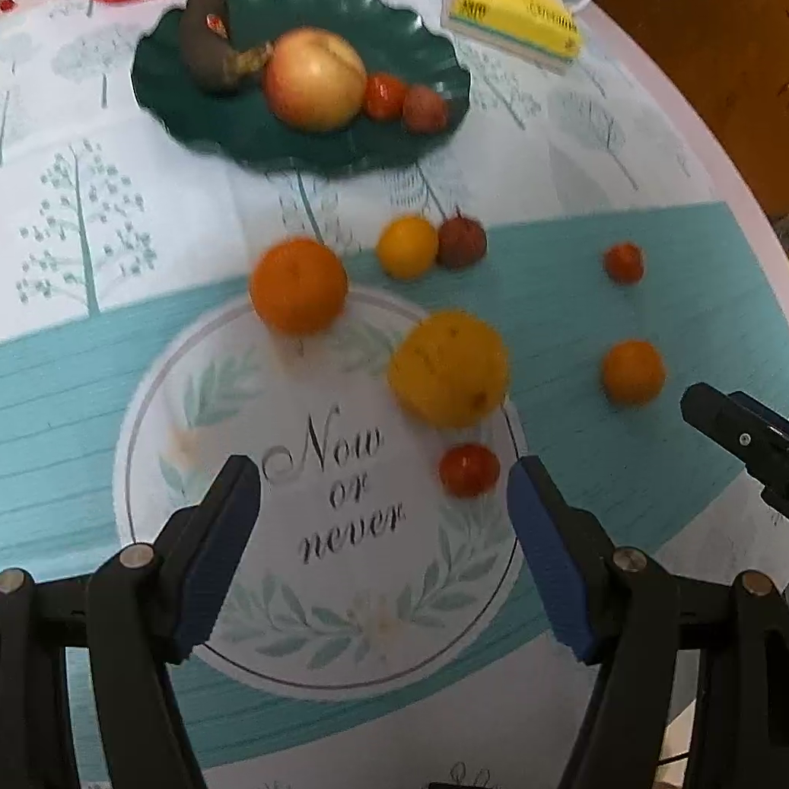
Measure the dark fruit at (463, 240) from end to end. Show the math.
True size ≈ 2.9 cm
Edge pixels: (461, 268), (465, 216)
Apparent size = sqrt((465 - 461)^2 + (268 - 216)^2) = 52 px
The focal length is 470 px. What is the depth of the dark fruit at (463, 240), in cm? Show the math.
Distance = focal length * true size / apparent size = 470 * 2.9 / 52 = 26.2 cm
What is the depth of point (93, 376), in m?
0.20
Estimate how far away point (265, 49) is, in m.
0.23
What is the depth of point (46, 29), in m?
0.27
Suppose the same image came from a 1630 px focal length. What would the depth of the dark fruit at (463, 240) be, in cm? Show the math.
Distance = focal length * true size / apparent size = 1630 * 2.9 / 52 = 90.9 cm
